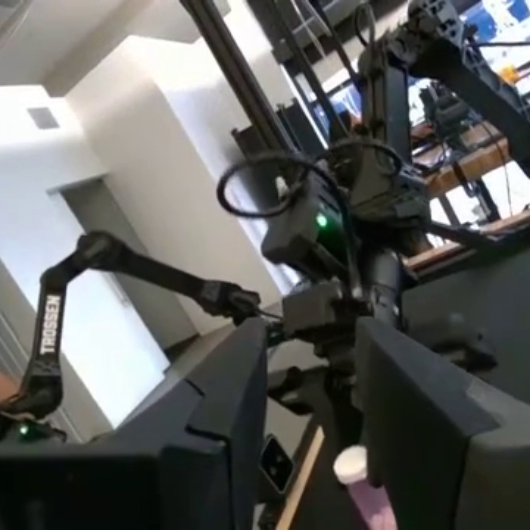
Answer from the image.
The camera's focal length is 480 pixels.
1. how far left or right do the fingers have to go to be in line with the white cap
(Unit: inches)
right 1.7 inches
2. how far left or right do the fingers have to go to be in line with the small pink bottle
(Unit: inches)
right 2.1 inches
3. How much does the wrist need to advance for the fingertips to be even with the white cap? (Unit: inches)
6.6 inches
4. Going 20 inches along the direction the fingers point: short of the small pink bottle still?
nope
